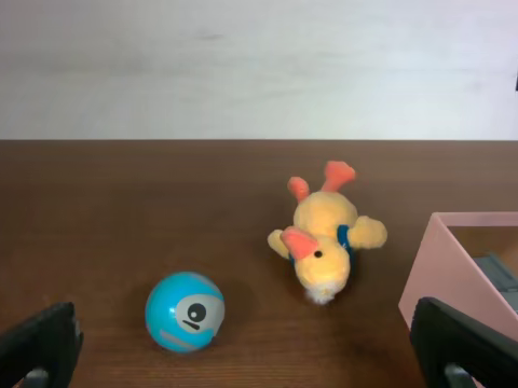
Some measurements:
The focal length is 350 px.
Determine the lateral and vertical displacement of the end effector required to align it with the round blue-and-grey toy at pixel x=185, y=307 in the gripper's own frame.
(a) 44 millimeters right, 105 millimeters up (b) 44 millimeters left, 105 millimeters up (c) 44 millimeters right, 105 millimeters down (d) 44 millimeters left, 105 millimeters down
(d)
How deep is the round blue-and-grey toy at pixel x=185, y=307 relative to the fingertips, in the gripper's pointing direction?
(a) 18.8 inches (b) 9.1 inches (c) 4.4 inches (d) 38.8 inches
(c)
